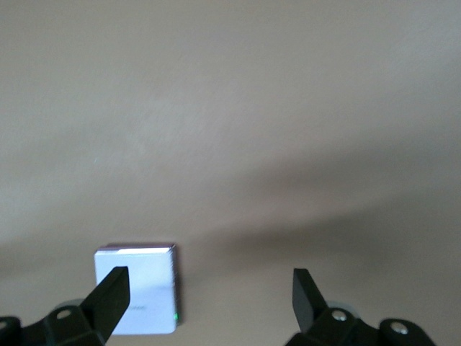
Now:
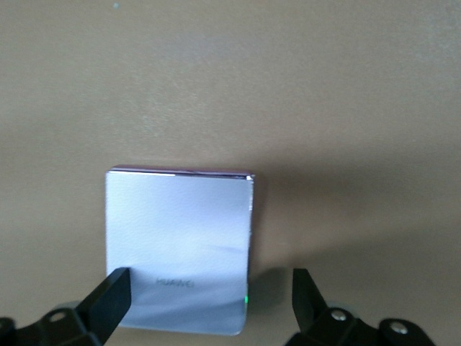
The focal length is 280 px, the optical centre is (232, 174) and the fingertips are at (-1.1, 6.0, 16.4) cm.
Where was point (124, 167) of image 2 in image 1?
[107, 247]
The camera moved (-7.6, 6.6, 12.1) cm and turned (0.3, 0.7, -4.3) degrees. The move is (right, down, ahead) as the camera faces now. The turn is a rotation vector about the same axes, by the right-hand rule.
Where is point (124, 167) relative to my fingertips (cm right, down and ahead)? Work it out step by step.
In image 1: (107, 247)
Lens distortion: small
With the camera's turn undone = (107, 247) rotated by (-0.3, -0.7, 4.3) degrees = (97, 239)
Shift in y = 239 − 167 = 72 px
Pixels from centre = 239 − 174 = 65 px
Depth = (focal length × move down − pixels from centre × move ahead) ÷ shift = (280 × 6.6 − 65 × 12.1) ÷ 72 = (1848 − 786.5) ÷ 72 = 1061.5 ÷ 72 = 14.7 cm
Right of the camera = (x − centre x) × depth ÷ focal length = (124 − 232) × 14.7 ÷ 280 = -5.7 cm
Down from the camera = (y − centre y) × depth ÷ focal length = (167 − 174) × 14.7 ÷ 280 = -0.4 cm
From the fingertips = (right, down, depth) − fingertips = (-5.7, -0.4, 14.7) − (-1.1, 6.0, 16.4) = (-4.6, -6.4, -1.7) cm
Would closing now pinch that exact spot? no
